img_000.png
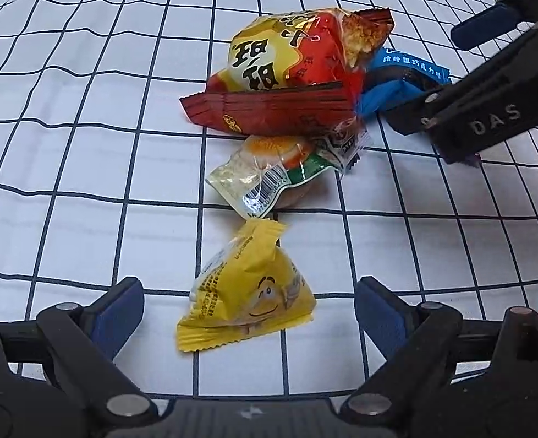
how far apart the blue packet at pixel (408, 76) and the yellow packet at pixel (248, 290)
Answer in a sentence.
I'd say 16.8 cm.
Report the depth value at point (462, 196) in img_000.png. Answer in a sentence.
It's roughly 23.7 cm from the lens.
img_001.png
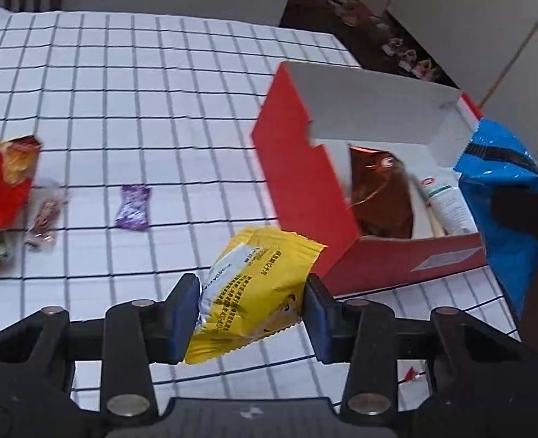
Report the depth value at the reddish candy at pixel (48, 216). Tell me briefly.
About 31.0 cm from the camera.
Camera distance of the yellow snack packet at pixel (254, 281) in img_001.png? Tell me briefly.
Roughly 12.8 cm.
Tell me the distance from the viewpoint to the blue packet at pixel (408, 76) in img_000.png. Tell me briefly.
Approximately 23.1 cm.
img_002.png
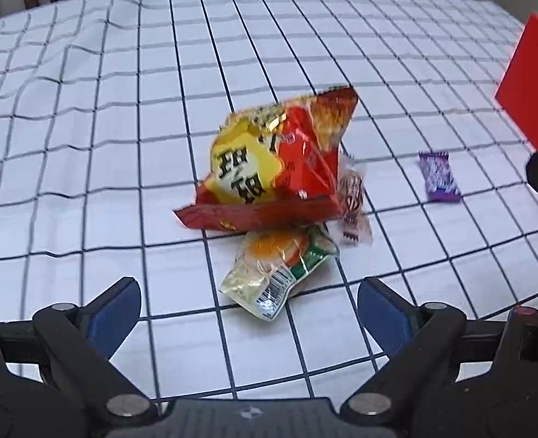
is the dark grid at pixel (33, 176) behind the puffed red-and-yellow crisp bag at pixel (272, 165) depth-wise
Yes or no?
Yes.
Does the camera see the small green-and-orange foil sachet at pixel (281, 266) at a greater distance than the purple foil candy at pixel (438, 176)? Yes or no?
No.
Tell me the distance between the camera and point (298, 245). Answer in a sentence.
That's 20.6 cm.
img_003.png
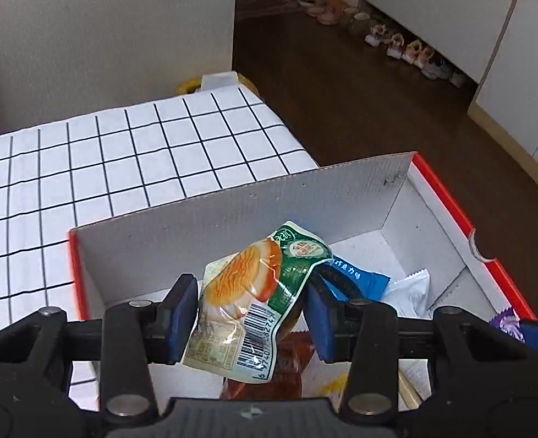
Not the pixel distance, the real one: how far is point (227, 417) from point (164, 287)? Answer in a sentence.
They're about 28.3 cm apart.
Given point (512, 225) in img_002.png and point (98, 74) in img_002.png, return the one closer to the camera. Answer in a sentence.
Point (512, 225) in img_002.png is closest.
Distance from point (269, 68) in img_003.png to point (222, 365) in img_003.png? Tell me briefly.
Close to 188.5 cm.
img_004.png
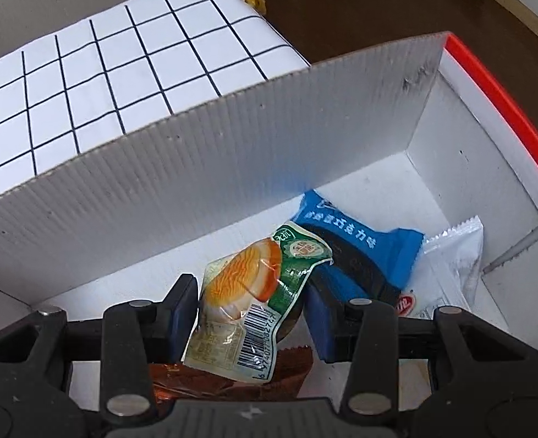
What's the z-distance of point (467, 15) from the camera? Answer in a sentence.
That's 136.9 cm.
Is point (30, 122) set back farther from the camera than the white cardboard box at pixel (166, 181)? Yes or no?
Yes.
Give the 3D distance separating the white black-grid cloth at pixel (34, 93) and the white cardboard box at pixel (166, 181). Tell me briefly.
Just about 21.1 cm.
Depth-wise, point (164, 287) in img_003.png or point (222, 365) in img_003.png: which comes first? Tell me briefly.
Should be point (222, 365) in img_003.png.
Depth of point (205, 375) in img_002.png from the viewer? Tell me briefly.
Close to 19.4 cm.
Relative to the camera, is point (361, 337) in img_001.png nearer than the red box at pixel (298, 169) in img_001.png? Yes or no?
Yes.
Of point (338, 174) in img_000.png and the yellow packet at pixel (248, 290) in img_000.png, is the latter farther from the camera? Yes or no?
No.
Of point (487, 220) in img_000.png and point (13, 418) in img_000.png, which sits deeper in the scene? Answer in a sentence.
Point (487, 220) in img_000.png, it's more distant.
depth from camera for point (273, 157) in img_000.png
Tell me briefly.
Looks like 18.2 cm.
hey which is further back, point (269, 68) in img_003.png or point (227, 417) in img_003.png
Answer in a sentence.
I think point (269, 68) in img_003.png.
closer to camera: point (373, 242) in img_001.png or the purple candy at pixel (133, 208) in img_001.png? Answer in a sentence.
Point (373, 242) in img_001.png is closest.
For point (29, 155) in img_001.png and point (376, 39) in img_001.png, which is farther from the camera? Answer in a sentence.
It would be point (376, 39) in img_001.png.
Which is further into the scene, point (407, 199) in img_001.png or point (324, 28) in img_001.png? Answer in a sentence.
Point (324, 28) in img_001.png is deeper.
